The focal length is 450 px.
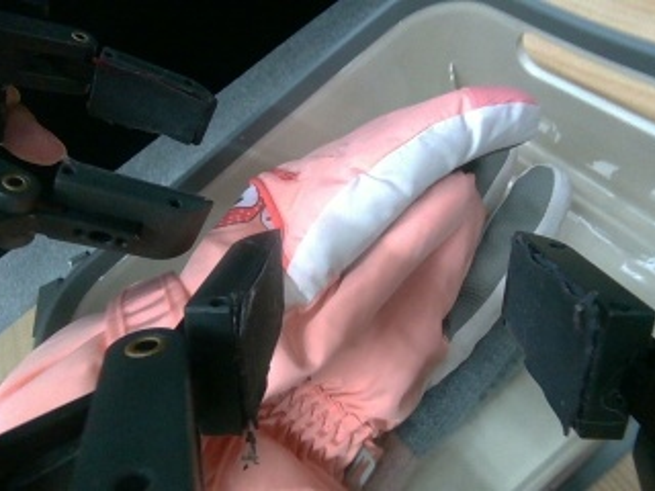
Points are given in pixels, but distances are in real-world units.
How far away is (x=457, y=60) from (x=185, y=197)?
18.7cm

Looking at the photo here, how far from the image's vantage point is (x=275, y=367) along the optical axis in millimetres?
132

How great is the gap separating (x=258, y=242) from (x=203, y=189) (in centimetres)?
14.4

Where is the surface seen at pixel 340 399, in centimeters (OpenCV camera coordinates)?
(0.5, 5.2, 15.0)

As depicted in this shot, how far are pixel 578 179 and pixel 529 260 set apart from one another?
0.556ft

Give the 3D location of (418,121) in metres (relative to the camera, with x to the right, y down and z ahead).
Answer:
(0.029, -0.040, 0.141)

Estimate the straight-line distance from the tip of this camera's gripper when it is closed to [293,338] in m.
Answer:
0.040

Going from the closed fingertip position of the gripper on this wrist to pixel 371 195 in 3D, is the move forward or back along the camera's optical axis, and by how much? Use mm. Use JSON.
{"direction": "forward", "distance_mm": 22}

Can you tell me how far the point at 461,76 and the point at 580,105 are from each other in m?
0.073

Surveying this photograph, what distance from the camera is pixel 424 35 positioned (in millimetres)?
232

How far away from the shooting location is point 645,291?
7.51 inches

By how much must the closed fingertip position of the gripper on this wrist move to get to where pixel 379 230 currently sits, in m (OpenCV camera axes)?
(0.001, -0.011, 0.024)

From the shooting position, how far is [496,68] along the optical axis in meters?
0.226

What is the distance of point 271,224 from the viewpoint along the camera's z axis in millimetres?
148

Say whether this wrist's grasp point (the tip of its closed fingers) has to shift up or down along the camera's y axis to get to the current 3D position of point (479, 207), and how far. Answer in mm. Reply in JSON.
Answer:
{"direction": "up", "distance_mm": 20}

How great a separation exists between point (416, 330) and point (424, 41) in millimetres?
163

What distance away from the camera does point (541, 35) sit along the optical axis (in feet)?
0.611

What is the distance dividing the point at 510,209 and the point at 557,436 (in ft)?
0.319

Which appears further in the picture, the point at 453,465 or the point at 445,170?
the point at 453,465

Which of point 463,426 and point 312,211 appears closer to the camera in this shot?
point 312,211

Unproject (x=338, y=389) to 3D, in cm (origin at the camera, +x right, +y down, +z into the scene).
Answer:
(0.4, 4.9, 15.0)

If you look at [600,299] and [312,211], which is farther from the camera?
[312,211]

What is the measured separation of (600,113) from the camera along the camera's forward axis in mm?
188

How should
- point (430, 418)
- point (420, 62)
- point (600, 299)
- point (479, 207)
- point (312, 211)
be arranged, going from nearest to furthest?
point (600, 299)
point (312, 211)
point (479, 207)
point (430, 418)
point (420, 62)

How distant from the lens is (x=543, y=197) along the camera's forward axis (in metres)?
0.182

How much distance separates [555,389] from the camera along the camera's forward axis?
0.256 feet

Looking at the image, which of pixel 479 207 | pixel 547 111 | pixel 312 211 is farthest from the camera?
pixel 547 111
